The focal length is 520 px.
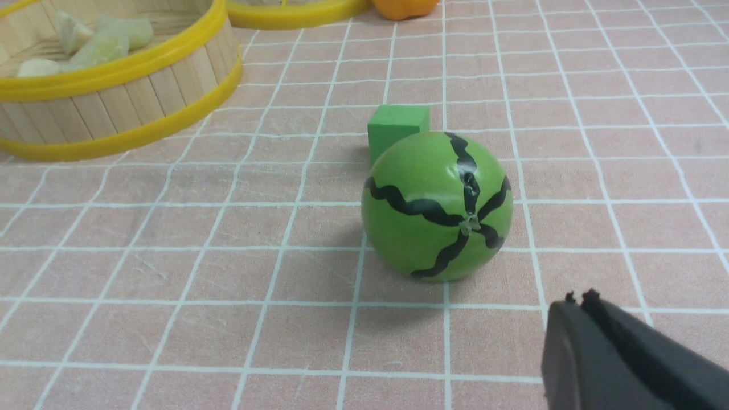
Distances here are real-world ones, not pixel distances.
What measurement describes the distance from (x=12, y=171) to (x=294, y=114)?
0.735ft

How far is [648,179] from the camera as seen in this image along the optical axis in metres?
0.323

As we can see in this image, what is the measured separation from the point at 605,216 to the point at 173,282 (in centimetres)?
25.6

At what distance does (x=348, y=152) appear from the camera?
377 millimetres

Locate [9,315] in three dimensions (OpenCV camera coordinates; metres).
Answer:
(-0.207, 0.060, 0.301)

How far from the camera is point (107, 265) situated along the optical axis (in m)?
0.321

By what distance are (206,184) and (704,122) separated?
35.0 centimetres

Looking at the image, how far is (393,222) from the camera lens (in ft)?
0.793

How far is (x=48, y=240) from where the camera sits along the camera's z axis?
346 millimetres

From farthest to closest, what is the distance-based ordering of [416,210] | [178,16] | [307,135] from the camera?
1. [178,16]
2. [307,135]
3. [416,210]

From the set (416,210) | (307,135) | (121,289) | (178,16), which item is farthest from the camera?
(178,16)

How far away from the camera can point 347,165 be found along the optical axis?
366 mm

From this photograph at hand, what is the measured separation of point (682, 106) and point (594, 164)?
97mm

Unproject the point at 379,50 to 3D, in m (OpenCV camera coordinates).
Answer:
(0.013, -0.154, 0.490)

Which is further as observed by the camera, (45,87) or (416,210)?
(45,87)

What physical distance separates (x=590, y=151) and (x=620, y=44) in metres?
0.161

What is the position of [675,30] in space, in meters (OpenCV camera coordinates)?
(0.273, -0.161, 0.456)

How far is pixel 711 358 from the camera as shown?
0.235 meters

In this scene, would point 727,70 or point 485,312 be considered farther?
point 727,70

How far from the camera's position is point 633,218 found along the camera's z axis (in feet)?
0.986

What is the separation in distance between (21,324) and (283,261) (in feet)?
0.499

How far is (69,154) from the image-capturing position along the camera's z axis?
40.3 cm

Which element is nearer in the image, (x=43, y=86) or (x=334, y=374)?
(x=334, y=374)
